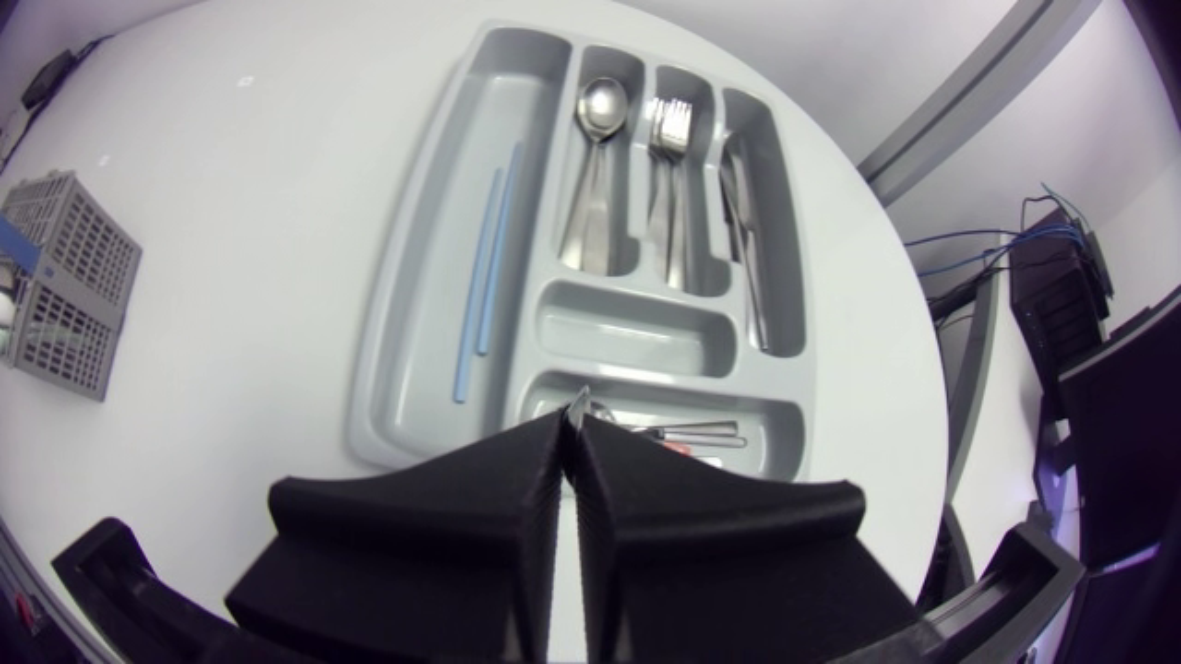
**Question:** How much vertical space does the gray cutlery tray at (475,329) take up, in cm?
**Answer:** about 5.4 centimeters

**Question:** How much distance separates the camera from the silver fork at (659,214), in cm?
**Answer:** about 31.8 centimeters

